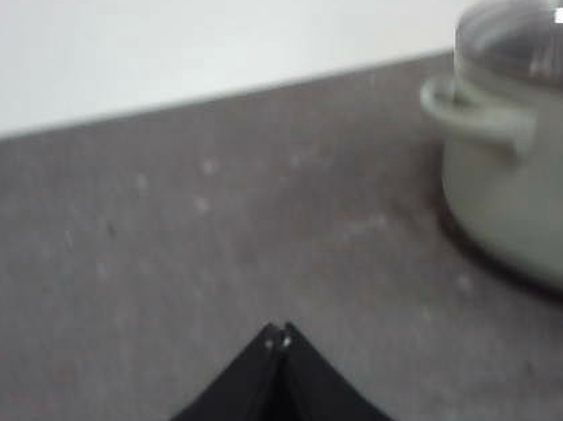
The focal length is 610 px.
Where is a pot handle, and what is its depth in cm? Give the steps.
Position in the image: (498, 126)
Endpoints: (420, 92), (531, 146)
Span in pixels = √((531 − 420)² + (146 − 92)²) = 123 px
Physical span ≈ 6.8 cm
Depth = focal length × physical span / span in pixels = 610 × 6.8 / 123 = 33.7 cm
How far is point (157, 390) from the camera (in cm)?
34.0
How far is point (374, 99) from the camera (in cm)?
67.6
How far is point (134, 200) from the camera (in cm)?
53.5
